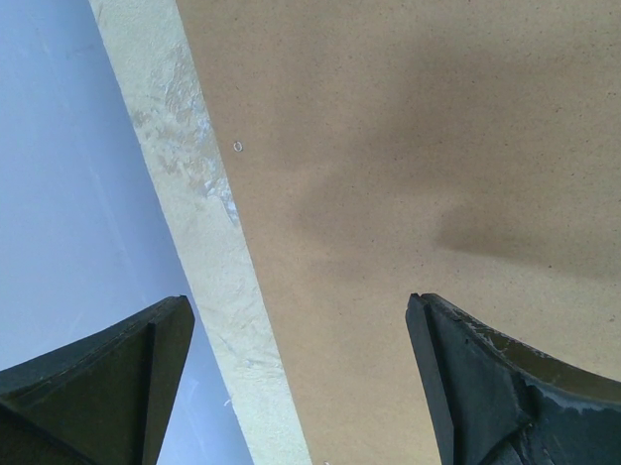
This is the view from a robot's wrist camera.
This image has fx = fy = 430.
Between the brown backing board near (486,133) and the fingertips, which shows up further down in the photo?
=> The fingertips are further down in the photo.
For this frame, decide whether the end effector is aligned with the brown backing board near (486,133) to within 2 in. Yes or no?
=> no
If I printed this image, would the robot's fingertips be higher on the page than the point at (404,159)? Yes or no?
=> No.
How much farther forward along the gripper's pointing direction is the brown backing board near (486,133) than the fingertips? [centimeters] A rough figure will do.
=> Along the gripper's pointing direction, the brown backing board near (486,133) lies ahead of the fingertips by 4 cm.
